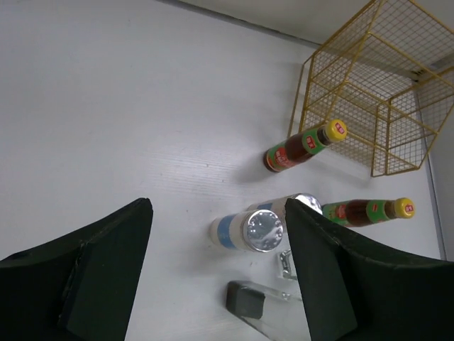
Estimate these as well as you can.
To line the gripper up with the silver lid located at (262,227), it needs to move 52 millimeters right.
Depth-wise, along the approach, the silver lid located at (262,227) lies in front of the fingers by 99 millimeters.
